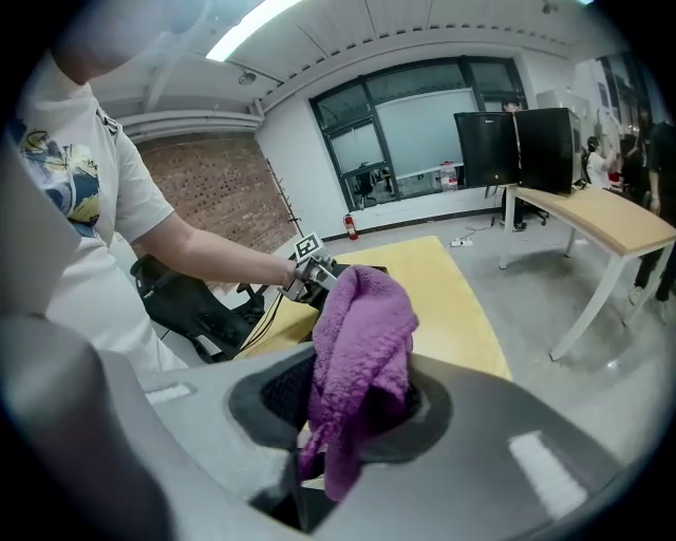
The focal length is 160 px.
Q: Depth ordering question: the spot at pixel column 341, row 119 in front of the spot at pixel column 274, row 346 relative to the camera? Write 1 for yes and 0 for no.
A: 0
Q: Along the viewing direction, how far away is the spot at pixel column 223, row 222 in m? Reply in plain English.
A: I'd say 1.7 m.
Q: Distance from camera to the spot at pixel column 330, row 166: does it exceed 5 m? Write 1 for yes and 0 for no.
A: 0
